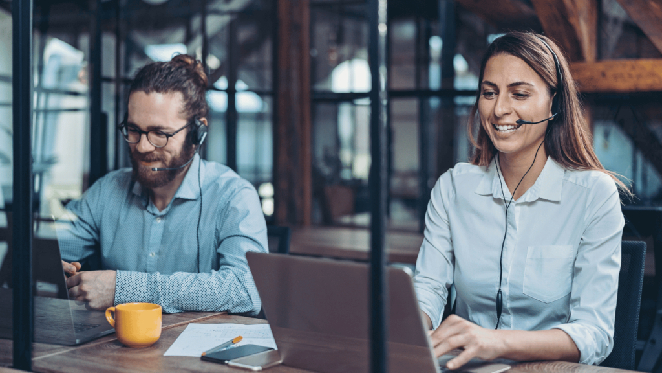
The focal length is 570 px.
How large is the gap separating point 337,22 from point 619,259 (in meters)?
5.65

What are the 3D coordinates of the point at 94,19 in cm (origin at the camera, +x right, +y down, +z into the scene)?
(-222, -156, 539)

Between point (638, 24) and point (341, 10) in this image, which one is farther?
point (341, 10)

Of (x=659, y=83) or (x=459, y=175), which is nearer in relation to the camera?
(x=459, y=175)

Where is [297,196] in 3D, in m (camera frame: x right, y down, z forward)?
(-0.38, 0.11, 6.48)

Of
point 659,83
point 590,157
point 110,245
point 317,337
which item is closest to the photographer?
point 317,337

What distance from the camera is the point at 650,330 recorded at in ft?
7.50

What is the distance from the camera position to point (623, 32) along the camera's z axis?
15.3 ft

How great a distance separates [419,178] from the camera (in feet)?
20.3

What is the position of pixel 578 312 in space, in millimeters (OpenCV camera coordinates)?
(597, 303, 1381)

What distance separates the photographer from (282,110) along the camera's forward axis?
645cm

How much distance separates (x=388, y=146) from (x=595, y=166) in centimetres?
466

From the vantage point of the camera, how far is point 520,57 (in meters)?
1.57

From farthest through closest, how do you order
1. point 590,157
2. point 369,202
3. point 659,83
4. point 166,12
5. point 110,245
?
point 166,12, point 659,83, point 110,245, point 590,157, point 369,202

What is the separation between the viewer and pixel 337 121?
21.5ft

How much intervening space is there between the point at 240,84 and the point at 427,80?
2.04 metres

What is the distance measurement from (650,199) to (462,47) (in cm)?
230

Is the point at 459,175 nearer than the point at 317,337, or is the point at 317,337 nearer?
the point at 317,337

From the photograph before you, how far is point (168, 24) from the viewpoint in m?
6.21

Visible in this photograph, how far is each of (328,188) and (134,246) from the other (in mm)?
4708

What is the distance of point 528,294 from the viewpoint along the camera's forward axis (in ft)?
5.10

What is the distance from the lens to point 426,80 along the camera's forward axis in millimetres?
6039

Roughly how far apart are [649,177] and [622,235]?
364 cm
